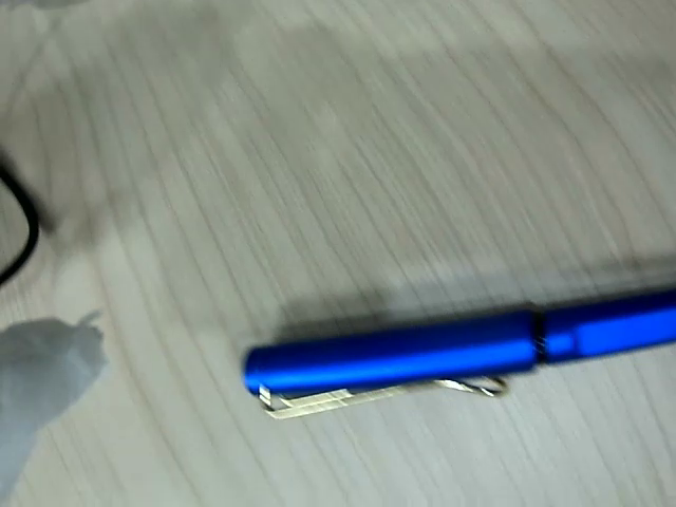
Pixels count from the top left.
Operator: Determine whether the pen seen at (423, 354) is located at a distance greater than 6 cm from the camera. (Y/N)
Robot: Y
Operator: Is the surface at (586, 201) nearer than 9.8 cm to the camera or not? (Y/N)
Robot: N
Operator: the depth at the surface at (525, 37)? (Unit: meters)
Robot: 0.130 m
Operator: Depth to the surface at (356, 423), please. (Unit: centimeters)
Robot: 13.6 cm
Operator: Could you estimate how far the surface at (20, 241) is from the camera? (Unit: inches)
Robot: 6.9 in
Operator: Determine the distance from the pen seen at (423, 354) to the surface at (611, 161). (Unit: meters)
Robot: 0.057 m
